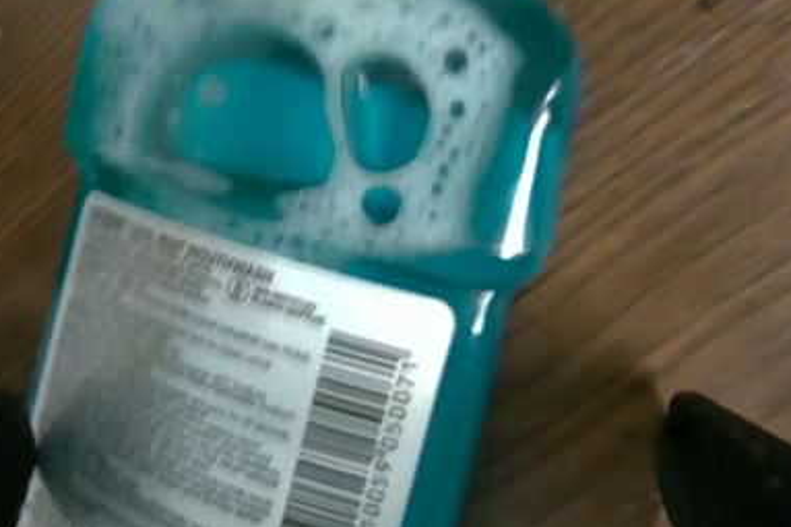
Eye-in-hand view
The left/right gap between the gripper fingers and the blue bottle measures 2 mm to the left.
